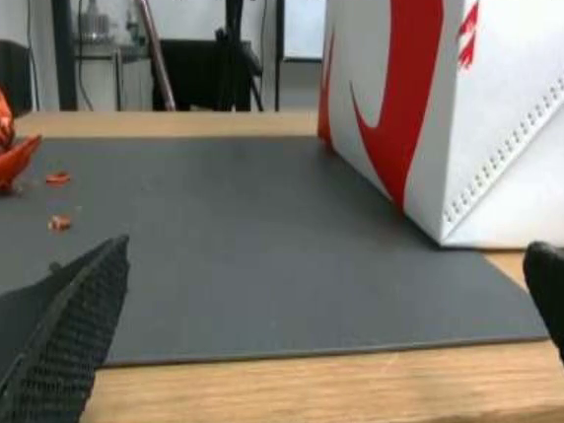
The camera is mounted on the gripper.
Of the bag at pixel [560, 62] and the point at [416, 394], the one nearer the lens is the point at [416, 394].
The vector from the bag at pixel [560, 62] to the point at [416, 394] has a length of 0.144 m.
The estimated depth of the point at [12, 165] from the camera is 0.303 m.
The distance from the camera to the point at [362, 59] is 0.316 m.
